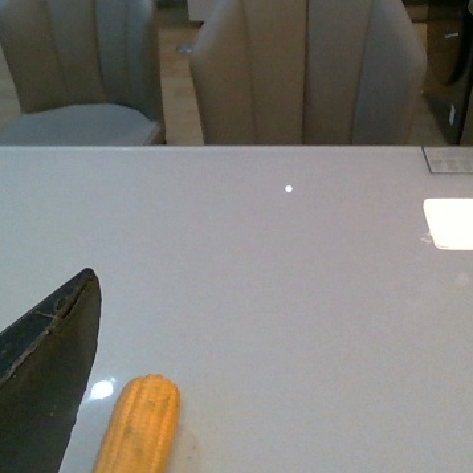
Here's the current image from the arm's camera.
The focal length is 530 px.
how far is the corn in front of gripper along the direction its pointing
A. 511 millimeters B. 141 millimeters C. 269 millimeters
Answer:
B
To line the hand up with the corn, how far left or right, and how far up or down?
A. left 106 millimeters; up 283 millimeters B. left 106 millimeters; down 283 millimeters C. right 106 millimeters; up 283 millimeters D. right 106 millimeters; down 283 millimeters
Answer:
B
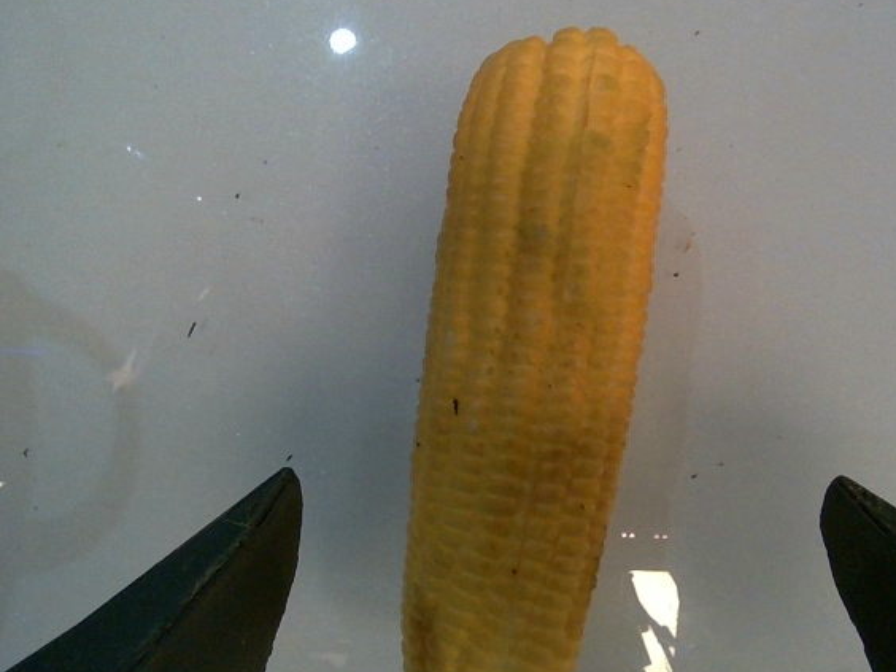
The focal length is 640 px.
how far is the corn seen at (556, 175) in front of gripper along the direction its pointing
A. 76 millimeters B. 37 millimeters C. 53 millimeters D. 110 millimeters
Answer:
C
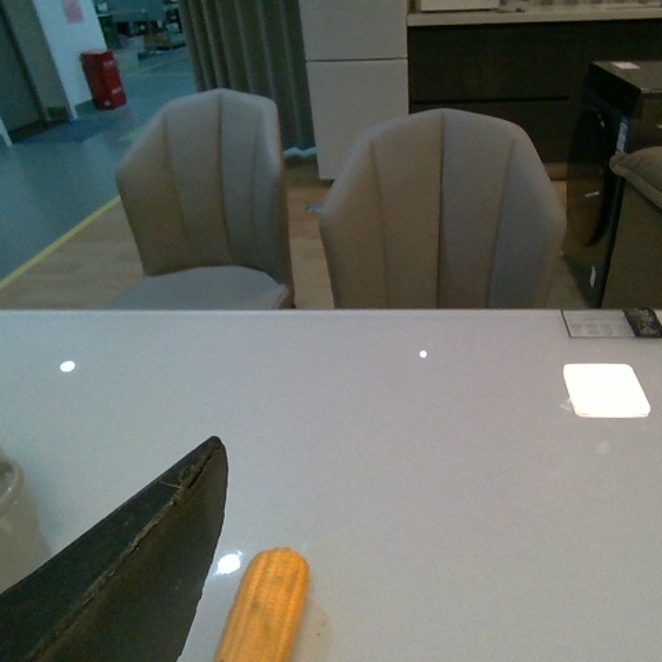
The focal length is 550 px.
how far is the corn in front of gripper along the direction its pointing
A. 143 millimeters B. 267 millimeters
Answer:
A
